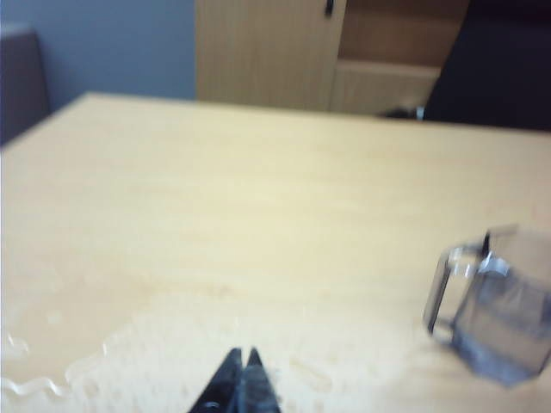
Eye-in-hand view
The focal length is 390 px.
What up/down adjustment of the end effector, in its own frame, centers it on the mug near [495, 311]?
Down 117 millimeters
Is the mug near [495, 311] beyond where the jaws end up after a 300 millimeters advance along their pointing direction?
No
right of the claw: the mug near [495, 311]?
Yes
